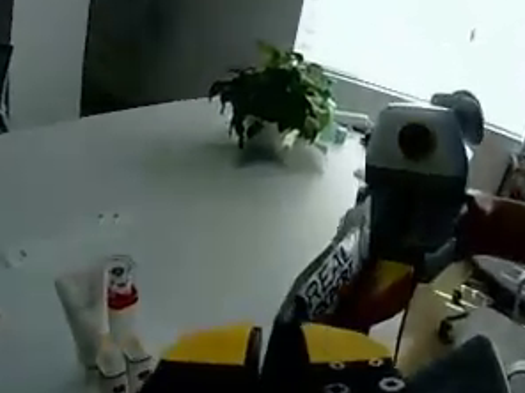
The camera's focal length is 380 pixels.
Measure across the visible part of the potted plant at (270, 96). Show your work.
Actual size ≈ 32.2 cm
Edges: (246, 67), (310, 143)
Apparent size = √((310 − 246)² + (143 − 67)²) = 99 px
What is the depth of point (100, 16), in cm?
353.3
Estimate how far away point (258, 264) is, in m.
0.690
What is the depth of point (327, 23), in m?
2.561
